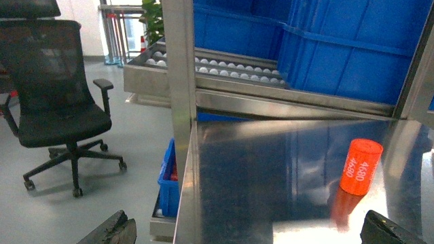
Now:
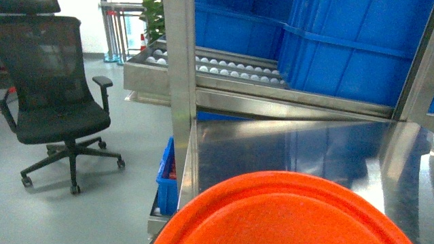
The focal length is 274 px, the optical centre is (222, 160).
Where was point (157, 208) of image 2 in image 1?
[159, 210]
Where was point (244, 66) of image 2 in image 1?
[244, 67]
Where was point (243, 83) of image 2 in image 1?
[243, 83]
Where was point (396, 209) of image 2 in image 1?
[397, 208]
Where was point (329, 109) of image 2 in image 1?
[330, 108]
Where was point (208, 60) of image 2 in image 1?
[208, 61]
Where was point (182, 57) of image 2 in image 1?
[181, 58]
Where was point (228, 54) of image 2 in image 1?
[227, 55]
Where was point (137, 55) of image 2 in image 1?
[137, 57]
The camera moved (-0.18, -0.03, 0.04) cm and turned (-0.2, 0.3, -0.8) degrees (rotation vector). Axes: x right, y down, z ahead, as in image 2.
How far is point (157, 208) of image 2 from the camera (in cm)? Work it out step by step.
Match in image 1: (159, 210)
Lens distortion: small
With the camera's turn undone = (159, 210) rotated by (0.2, -0.3, 0.8) degrees = (157, 208)
Shift in x = 157 - 157 = 0 px, too small to triangulate
Depth ≈ 108.2 cm
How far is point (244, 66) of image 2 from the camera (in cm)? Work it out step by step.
Match in image 1: (244, 67)
Lens distortion: small
With the camera's turn undone = (244, 67) rotated by (0.2, -0.3, 0.8) degrees = (244, 66)
Shift in x = 244 - 244 = 0 px, too small to triangulate
Depth ≈ 114.4 cm
